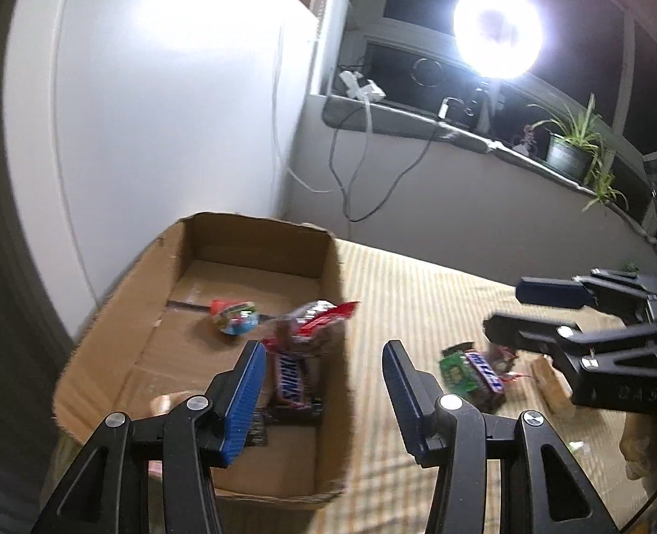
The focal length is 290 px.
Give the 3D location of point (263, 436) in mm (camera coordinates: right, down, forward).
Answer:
(-43, 113, 166)

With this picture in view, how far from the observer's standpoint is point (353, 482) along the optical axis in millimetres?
155

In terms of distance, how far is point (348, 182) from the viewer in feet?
2.280

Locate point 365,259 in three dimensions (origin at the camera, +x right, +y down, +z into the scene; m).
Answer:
(0.050, -0.009, 0.385)

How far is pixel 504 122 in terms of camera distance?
44.24 inches

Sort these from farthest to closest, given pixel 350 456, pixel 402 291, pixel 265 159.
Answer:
1. pixel 265 159
2. pixel 402 291
3. pixel 350 456

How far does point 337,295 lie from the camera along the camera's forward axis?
0.232 metres

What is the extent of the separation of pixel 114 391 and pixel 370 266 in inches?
12.58

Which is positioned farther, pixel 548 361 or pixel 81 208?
pixel 548 361

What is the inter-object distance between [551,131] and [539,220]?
301mm

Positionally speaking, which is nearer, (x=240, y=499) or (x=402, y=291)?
(x=240, y=499)

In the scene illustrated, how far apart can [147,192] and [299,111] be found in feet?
1.615

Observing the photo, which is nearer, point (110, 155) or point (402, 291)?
point (110, 155)

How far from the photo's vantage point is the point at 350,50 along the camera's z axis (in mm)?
1070

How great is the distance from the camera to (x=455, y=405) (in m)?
0.072

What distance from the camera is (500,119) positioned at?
1.126 meters

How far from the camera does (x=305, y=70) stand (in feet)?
1.801

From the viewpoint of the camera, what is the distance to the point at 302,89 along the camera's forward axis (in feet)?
1.864

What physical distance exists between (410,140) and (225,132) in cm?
45.4

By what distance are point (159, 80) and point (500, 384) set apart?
0.406 metres

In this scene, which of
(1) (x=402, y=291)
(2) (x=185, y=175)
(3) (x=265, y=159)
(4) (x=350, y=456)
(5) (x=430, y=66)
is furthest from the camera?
(5) (x=430, y=66)

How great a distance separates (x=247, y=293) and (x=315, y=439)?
0.530 feet

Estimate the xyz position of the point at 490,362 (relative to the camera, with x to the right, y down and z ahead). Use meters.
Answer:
(0.170, 0.099, 0.258)
